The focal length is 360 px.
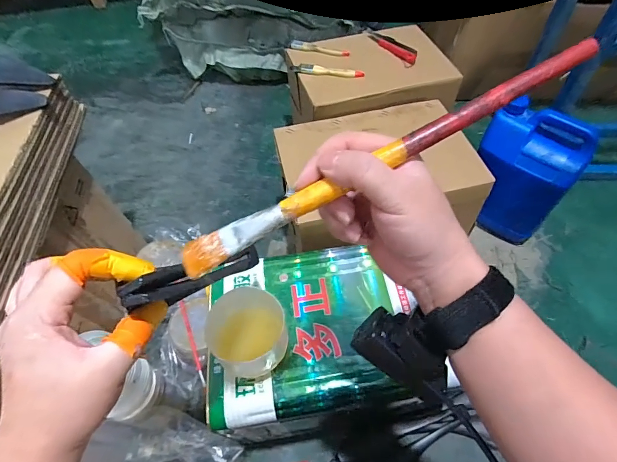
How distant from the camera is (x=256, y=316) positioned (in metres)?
0.49

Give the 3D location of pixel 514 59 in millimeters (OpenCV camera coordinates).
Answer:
(513, -427, 855)

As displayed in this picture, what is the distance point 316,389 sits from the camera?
1.474 ft

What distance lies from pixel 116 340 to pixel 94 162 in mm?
1040

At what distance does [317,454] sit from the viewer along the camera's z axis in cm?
61.6

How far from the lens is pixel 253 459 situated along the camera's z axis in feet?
2.04

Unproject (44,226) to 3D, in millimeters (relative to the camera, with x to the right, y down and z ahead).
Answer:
(-354, -6, 510)

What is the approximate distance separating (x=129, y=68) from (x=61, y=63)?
273 mm

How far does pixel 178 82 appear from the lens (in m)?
1.24

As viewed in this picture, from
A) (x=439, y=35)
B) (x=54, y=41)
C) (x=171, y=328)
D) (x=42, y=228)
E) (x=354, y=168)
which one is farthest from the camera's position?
(x=54, y=41)

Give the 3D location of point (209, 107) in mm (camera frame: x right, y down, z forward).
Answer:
(-305, -387, 1141)

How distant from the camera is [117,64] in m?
1.33

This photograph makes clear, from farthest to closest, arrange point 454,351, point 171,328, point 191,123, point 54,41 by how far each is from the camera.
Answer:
point 54,41
point 191,123
point 171,328
point 454,351

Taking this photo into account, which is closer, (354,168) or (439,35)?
(354,168)

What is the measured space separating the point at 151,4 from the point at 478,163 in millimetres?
987

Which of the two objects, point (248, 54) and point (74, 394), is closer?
point (74, 394)

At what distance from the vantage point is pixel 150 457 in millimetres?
566

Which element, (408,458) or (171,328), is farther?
(171,328)

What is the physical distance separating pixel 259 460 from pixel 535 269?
2.244ft

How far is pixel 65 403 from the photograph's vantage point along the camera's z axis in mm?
214

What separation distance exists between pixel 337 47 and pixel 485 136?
1.318 ft

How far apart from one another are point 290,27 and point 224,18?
215 millimetres

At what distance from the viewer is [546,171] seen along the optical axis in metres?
0.64
